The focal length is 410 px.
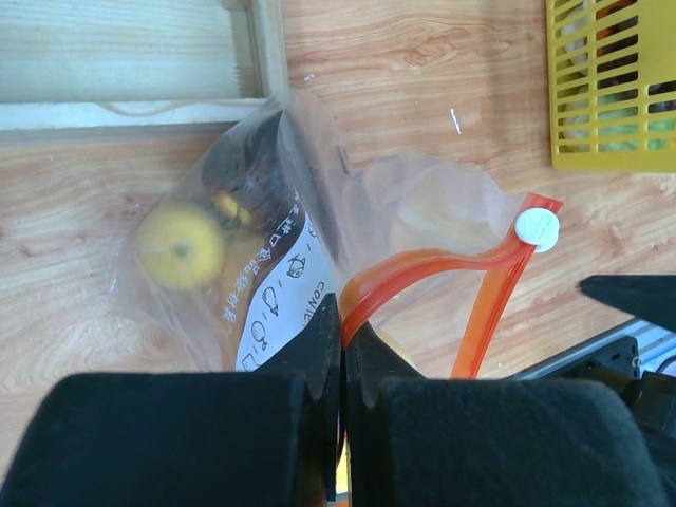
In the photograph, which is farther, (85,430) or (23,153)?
(23,153)

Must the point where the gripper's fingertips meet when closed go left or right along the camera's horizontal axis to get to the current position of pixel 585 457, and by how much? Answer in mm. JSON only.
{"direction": "right", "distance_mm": 19}

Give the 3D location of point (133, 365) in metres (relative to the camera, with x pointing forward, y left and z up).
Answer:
(0.328, 0.169, -0.087)

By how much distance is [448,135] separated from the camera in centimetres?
41.7

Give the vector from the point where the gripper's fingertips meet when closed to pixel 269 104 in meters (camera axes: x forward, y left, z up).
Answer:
(0.146, 0.053, 0.128)

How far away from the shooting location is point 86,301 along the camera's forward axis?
311mm

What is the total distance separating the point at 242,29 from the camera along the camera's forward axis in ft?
1.077

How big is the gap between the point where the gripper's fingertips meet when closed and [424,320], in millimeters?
294

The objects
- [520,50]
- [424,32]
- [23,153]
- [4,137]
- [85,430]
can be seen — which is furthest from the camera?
[520,50]

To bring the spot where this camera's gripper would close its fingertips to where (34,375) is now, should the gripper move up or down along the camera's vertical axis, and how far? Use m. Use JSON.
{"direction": "down", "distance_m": 0.069}

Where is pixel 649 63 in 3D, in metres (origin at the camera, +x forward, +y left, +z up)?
(0.345, -0.258, 0.163)

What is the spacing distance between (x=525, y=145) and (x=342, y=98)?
0.724 ft

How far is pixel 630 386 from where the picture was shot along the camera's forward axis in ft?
1.501

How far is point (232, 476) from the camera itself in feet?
0.097

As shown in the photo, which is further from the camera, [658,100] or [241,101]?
[658,100]

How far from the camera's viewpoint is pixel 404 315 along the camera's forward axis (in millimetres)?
418

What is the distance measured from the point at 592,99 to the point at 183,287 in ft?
1.358

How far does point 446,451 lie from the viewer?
0.101 feet

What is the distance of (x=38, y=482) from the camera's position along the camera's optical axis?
0.096ft

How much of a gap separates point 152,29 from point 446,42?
0.267 m

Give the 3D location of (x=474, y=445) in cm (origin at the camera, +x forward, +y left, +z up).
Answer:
(3.1, -1.0, -1.4)

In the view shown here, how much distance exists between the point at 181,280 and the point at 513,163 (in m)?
0.361

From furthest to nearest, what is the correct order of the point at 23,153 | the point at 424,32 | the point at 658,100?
the point at 424,32, the point at 658,100, the point at 23,153

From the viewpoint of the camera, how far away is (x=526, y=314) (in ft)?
1.581

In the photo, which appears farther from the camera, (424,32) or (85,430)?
(424,32)

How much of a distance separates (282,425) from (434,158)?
15.94 inches

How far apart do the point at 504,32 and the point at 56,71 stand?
0.411 m
